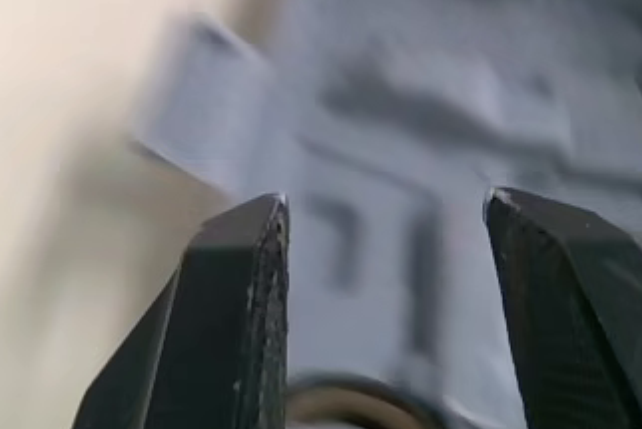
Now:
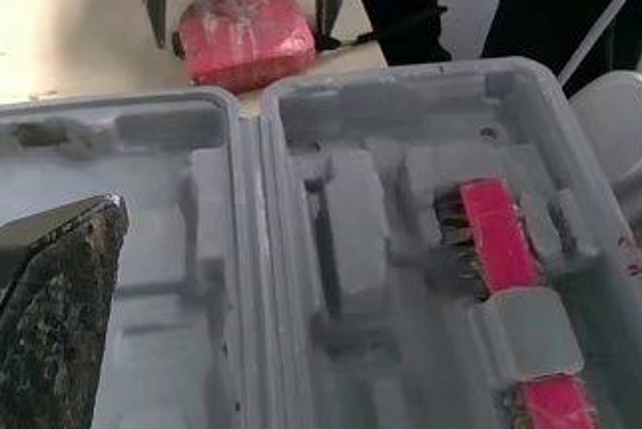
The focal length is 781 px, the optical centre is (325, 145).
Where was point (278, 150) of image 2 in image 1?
out of view
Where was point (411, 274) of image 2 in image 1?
out of view
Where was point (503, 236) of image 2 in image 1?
out of view
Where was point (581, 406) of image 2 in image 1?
out of view
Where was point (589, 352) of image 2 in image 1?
out of view
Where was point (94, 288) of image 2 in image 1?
on the gripper
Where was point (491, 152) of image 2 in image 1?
out of view
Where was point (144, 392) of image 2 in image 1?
hidden
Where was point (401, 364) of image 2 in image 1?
out of view
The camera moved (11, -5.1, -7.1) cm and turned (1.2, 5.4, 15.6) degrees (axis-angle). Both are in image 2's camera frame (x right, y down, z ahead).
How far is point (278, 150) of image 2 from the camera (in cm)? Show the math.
Same point in image 1: out of view, so can't triangulate
Depth ~ 28.1 cm
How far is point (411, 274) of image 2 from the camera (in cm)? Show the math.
Same point in image 1: out of view, so can't triangulate
Depth ~ 25.3 cm
